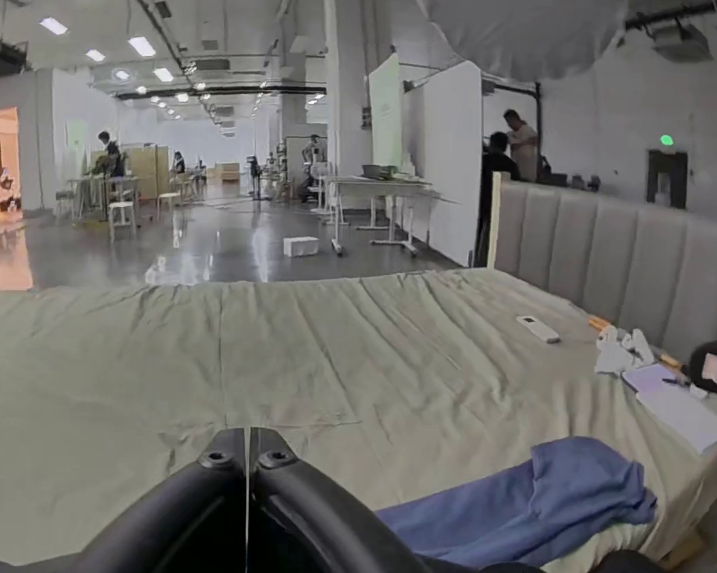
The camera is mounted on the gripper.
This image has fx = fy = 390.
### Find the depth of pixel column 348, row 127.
Approx. 6048 mm

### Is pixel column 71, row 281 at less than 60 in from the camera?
Nope

